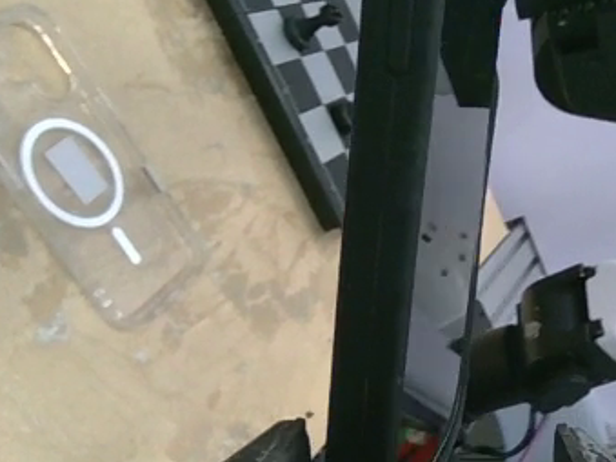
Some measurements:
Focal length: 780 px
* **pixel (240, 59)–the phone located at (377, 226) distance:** 44.8 cm
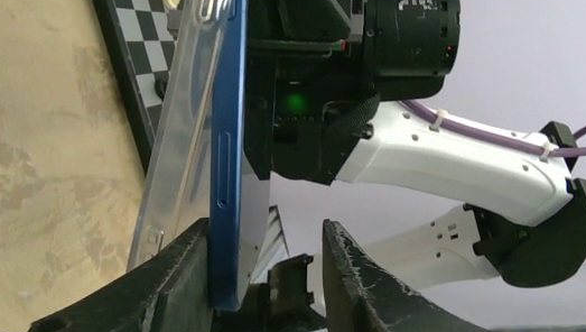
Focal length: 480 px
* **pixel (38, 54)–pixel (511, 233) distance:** 43.7 cm
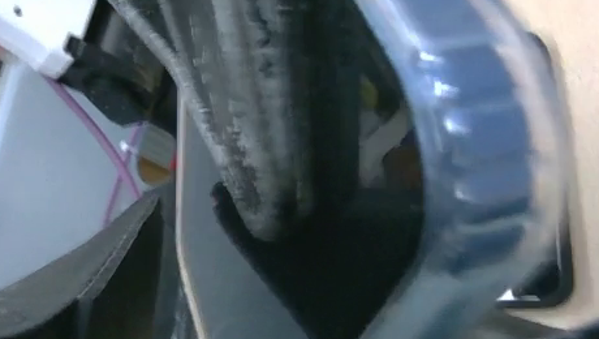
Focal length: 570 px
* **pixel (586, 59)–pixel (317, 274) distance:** 29.5 cm
